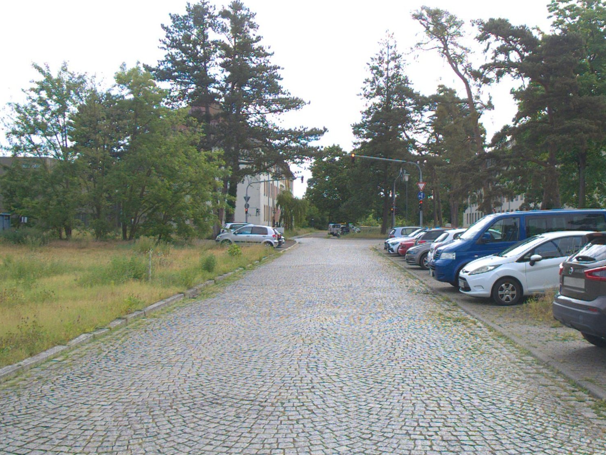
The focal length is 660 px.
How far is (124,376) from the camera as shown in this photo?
276 inches

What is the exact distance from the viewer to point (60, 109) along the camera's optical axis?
3785 cm

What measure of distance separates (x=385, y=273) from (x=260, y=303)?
941 centimetres

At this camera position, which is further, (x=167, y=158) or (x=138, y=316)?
(x=167, y=158)

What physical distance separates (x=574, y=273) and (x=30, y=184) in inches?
1333

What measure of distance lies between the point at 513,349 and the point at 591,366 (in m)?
1.37

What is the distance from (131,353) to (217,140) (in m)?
55.5

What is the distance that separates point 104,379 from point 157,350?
5.48 feet

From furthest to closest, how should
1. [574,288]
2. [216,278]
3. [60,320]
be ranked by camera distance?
[216,278] → [60,320] → [574,288]

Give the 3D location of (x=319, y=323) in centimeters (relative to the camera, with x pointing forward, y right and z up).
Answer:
(1049, 26, -146)

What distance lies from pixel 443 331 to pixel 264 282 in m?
9.23

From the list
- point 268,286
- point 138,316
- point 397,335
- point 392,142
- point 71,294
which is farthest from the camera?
point 392,142

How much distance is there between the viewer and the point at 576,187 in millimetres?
51546

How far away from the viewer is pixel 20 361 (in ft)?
25.4

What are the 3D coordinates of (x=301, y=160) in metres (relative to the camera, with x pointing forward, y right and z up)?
(56.68, -0.10, 5.50)

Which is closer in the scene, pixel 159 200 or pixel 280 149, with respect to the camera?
pixel 159 200

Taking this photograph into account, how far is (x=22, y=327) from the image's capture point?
29.4ft

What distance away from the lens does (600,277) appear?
24.7 ft

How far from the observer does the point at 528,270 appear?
13596 millimetres

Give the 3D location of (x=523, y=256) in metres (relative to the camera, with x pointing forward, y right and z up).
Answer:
(13.66, 4.67, -0.58)

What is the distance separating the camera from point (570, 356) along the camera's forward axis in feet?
26.6

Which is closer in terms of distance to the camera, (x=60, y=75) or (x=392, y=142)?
(x=60, y=75)

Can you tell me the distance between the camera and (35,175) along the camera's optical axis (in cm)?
3583
